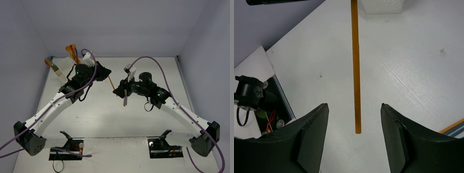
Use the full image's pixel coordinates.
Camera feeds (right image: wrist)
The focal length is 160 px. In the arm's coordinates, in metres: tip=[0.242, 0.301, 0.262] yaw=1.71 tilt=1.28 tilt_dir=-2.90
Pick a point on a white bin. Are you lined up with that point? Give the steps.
White bin: at (381, 3)
Spot straight below the gripper: (388, 134)
Error right in the picture ≈ 0.016 m, after correcting for the viewing angle (in raw pixels, the point is left of the landing spot)
Error up in the picture ≈ 0.372 m
Picture right, in the arm's axes = (cos(yaw), sin(yaw)) = (cos(1.71), sin(1.71)) = (-0.139, 0.990)
Picture up, in the arm's axes = (-sin(yaw), cos(yaw)) = (-0.990, -0.139)
Move = error right · picture right + error up · picture up = 0.016 · (-0.139, 0.990) + 0.372 · (-0.990, -0.139) = (-0.371, -0.036) m
Goal = tip + move = (0.242, 0.301) + (-0.371, -0.036) = (-0.129, 0.265) m
Length of the move = √((-0.371)² + (-0.036)²) = 0.373 m
Lined up (within 0.02 m)? 0.373 ≥ 0.02, so no
